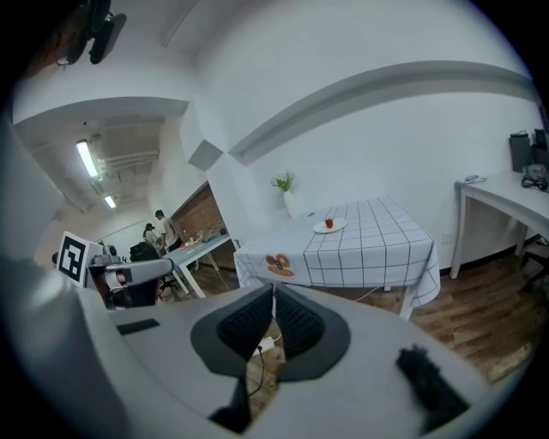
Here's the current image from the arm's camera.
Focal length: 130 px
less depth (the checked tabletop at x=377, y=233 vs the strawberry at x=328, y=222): The checked tabletop
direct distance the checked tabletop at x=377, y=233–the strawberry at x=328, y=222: 19.6 cm
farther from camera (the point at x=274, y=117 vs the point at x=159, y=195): The point at x=159, y=195
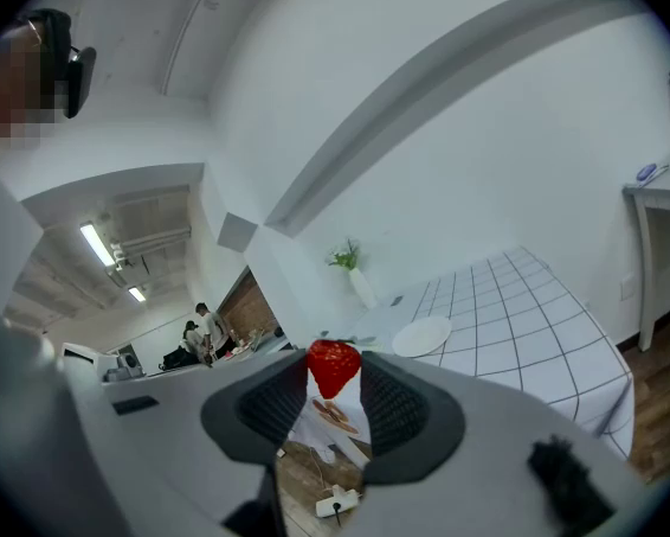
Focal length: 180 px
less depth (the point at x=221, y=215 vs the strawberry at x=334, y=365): The strawberry at x=334, y=365
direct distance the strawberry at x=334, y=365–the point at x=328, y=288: 91.4 cm
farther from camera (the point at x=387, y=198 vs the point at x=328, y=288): The point at x=328, y=288
